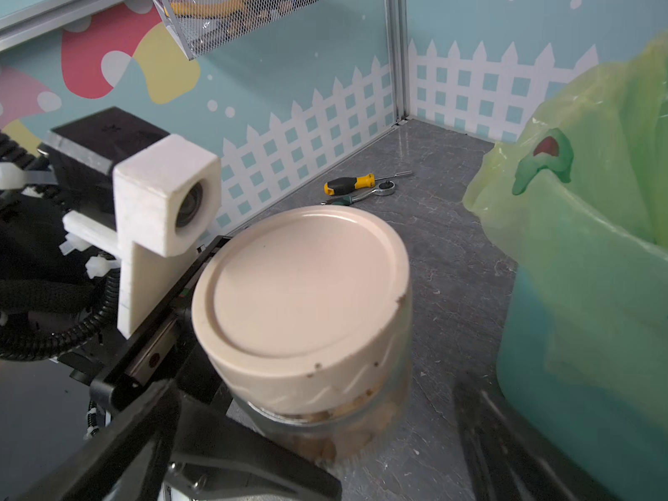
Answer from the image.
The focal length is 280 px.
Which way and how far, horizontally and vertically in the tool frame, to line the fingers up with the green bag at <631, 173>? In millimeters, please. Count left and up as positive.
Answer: [-191, 48]
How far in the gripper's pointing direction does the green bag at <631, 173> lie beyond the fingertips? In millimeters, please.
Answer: 105
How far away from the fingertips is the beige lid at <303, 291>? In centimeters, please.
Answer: 3.5
